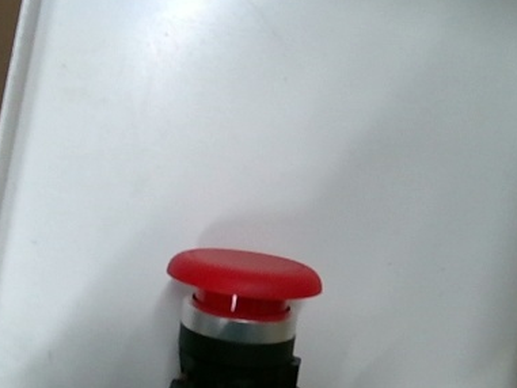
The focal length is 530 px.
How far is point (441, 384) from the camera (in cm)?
16.3
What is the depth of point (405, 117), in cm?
15.3
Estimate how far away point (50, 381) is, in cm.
14.9
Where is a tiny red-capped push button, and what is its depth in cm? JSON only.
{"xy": [249, 285], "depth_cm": 11.6}
